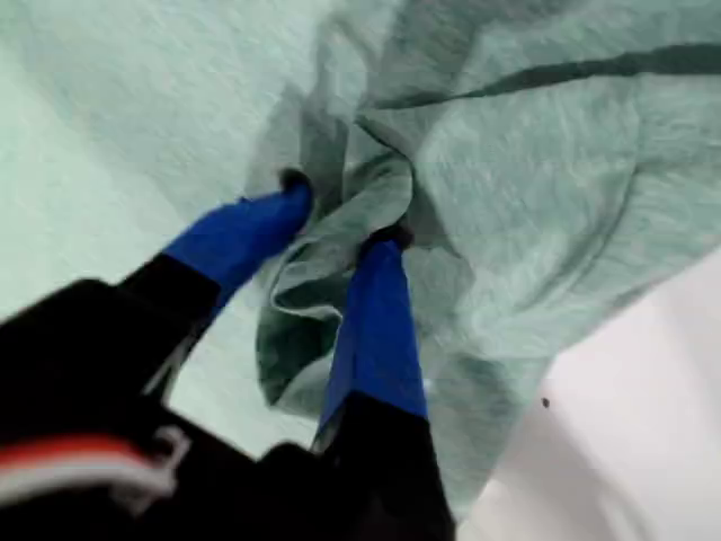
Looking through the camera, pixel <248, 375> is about two hundred fifty-one millimetres away.
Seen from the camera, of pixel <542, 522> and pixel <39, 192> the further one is pixel <39, 192>.
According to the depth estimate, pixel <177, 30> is two hundred millimetres from the camera.
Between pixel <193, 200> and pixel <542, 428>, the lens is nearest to pixel <542, 428>.
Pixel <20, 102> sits two hundred fifty millimetres from the camera.
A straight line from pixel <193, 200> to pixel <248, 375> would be eighty-two millimetres long.
